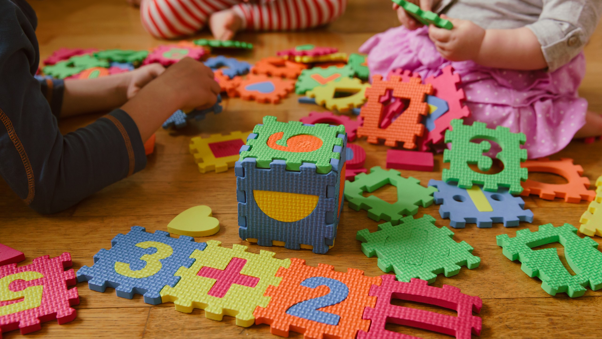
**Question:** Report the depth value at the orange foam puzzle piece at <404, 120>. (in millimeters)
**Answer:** 953 millimeters

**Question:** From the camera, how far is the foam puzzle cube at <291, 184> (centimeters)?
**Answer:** 69.8 centimeters

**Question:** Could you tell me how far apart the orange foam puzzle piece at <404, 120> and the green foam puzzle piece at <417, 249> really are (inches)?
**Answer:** 10.7 inches

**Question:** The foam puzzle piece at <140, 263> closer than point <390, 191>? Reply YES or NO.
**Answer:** YES

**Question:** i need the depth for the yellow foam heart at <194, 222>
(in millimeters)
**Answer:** 776 millimeters

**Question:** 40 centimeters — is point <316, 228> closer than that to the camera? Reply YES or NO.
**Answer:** NO

